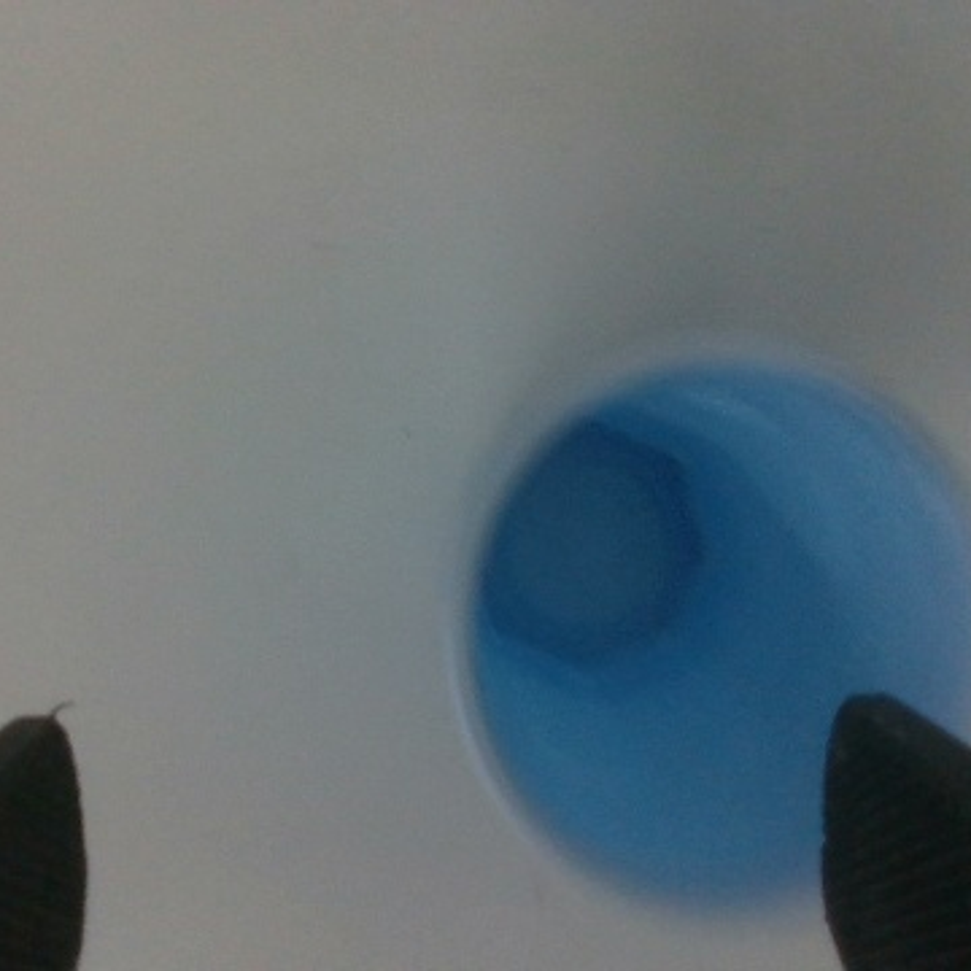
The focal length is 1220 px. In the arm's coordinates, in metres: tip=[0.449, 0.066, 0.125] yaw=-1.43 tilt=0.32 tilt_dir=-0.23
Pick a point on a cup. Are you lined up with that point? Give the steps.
Cup: at (726, 632)
Where the gripper would land: (372, 598)
Error right in the image ≈ 0.064 m
Error up in the image ≈ -0.008 m
Image right, in the arm's axes = (cos(yaw), sin(yaw)) = (cos(-1.43), sin(-1.43)) = (0.140, -0.990)
Image up, in the arm's axes = (-sin(yaw), cos(yaw)) = (0.990, 0.140)
Move = error right × image right + error up × image up = 0.064 × (0.140, -0.990) + (-0.008) × (0.990, 0.140) = (0.001, -0.064) m
Goal = tip + move = (0.449, 0.066) + (0.001, -0.064) = (0.450, 0.002) m
Distance to move = √(0.001² + (-0.064)²) = 0.064 m
Lined up (within 0.02 m)? 0.064 ≥ 0.02, so no
